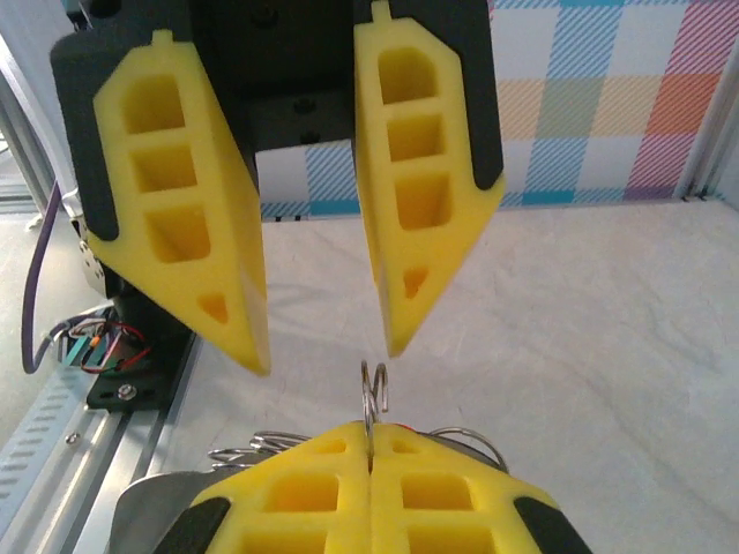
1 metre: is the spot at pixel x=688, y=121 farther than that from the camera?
no
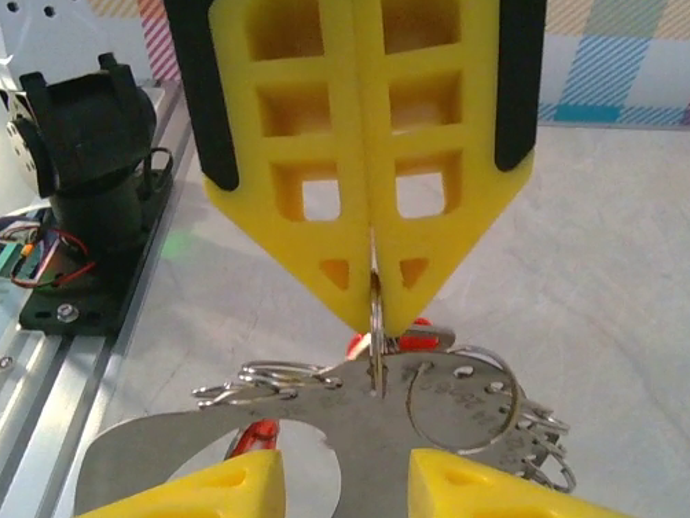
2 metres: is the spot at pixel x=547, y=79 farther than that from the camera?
no
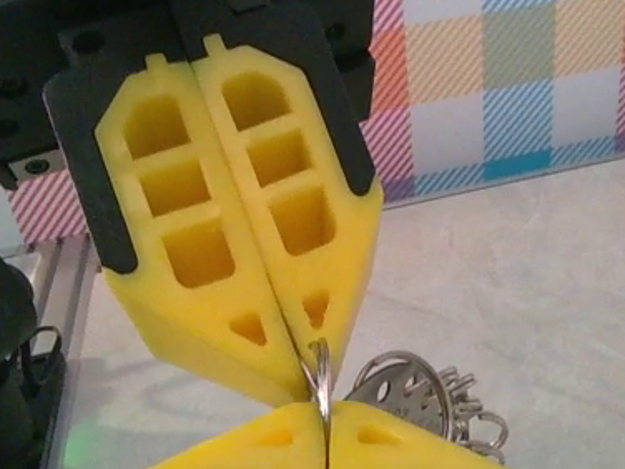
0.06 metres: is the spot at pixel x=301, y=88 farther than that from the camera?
yes
